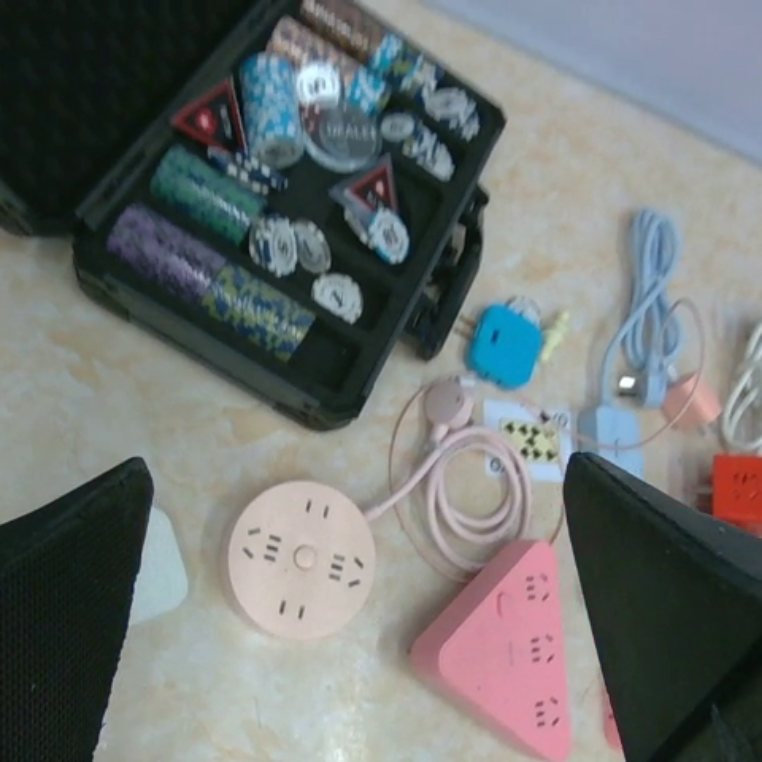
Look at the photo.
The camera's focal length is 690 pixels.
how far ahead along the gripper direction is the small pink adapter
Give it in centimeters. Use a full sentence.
Ignoring sideways offset, the small pink adapter is ahead of the fingertips along the approach axis by 7.5 cm.
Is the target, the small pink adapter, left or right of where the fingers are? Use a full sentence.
Horizontally, the small pink adapter is offset from the gripper to the right.
